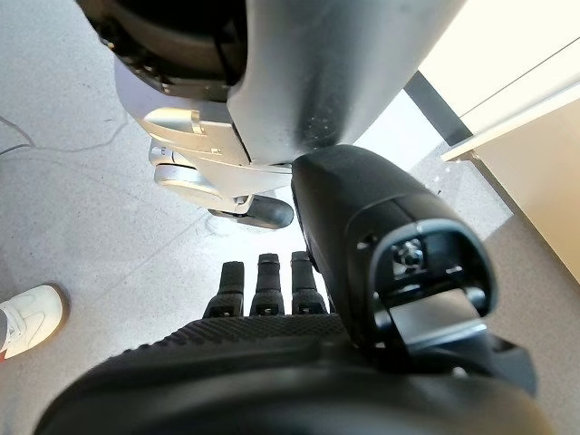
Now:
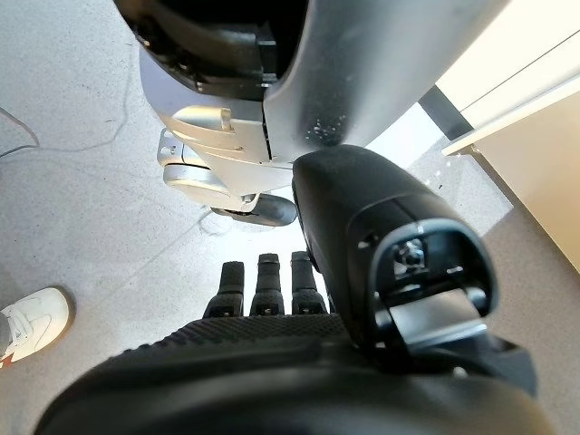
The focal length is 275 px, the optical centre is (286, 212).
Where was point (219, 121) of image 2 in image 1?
[190, 123]
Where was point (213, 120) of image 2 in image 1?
[184, 122]
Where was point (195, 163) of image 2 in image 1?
[184, 164]
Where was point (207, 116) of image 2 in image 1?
[178, 118]
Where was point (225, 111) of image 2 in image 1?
[194, 113]
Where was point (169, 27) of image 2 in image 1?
[126, 29]
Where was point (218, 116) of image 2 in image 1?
[189, 118]
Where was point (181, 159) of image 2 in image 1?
[171, 160]
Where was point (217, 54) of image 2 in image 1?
[176, 56]
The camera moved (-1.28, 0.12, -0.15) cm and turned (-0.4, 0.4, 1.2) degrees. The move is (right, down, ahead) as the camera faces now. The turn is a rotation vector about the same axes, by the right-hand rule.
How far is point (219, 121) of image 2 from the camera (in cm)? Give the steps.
Same point in image 1: (190, 123)
Lens distortion: small
With the camera's turn undone = (190, 123) rotated by (0.4, -0.4, -1.2) degrees = (186, 123)
Disparity in x = 186 - 219 = -33 px
Pixels from centre = 186 - 286 = -100 px
Depth = (focal length * move right - pixels from centre * move ahead) / disparity = (275 * (-1.28) - (-100) * (-0.15)) / (-33) = (-352 - 15) / (-33) = -367 / (-33) = 11.1 cm
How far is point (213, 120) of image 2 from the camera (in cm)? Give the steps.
Same point in image 1: (184, 122)
Lens distortion: small
With the camera's turn undone = (184, 122) rotated by (0.4, -0.4, -1.2) degrees = (180, 122)
Disparity in x = 180 - 213 = -33 px
Pixels from centre = 180 - 286 = -106 px
Depth = (focal length * move right - pixels from centre * move ahead) / disparity = (275 * (-1.28) - (-106) * (-0.15)) / (-33) = (-352 - 15.9) / (-33) = -367.9 / (-33) = 11.1 cm
